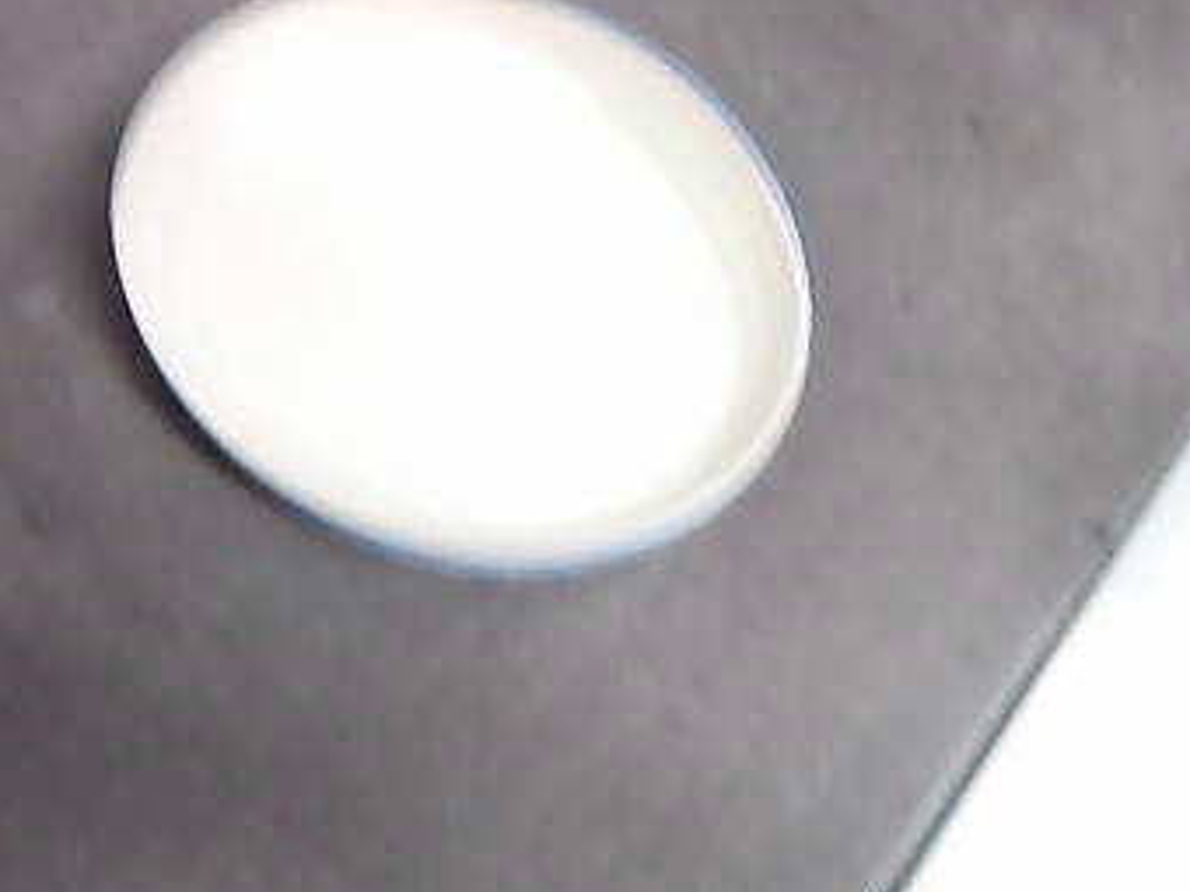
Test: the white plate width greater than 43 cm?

no

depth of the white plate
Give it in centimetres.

49.8

